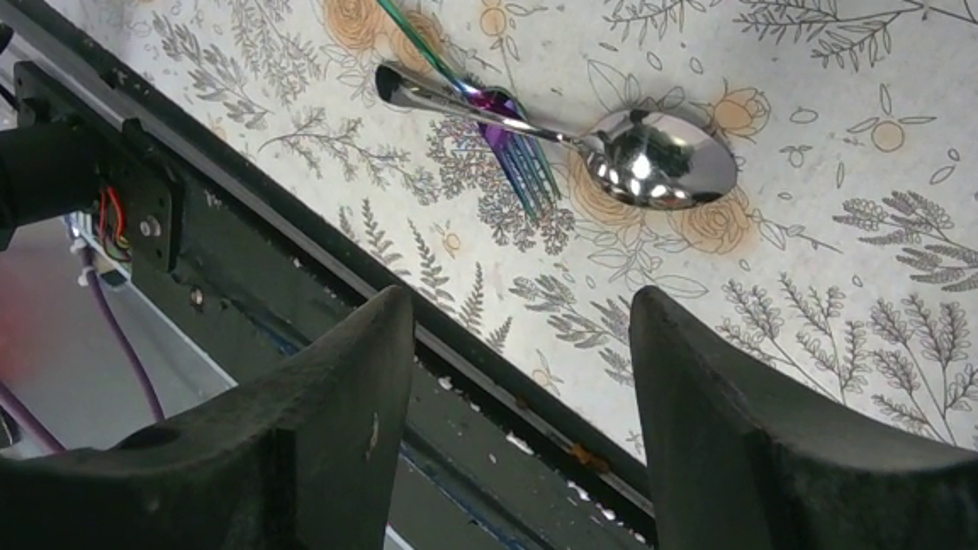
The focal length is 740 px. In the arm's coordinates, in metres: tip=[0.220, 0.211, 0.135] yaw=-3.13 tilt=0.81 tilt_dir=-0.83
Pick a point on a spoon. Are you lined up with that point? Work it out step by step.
Spoon: pixel (659, 165)
Going straight down, the gripper lands at: (744, 166)
Error right in the picture: about -0.027 m
Error up in the picture: about -0.002 m
Picture right, in the arm's axes = (cos(yaw), sin(yaw)) = (cos(-3.13), sin(-3.13)) = (-1.000, -0.012)
Picture up, in the arm's axes = (-sin(yaw), cos(yaw)) = (0.012, -1.000)
Move = error right * picture right + error up * picture up = -0.027 * (-1.000, -0.012) + (-0.002) * (0.012, -1.000) = (0.027, 0.002) m
New position = tip + move = (0.220, 0.211) + (0.027, 0.002) = (0.247, 0.213) m
Length of the move = sqrt(0.027^2 + 0.002^2) = 0.027 m
Lined up (within 0.02 m)? 0.027 >= 0.02, so no
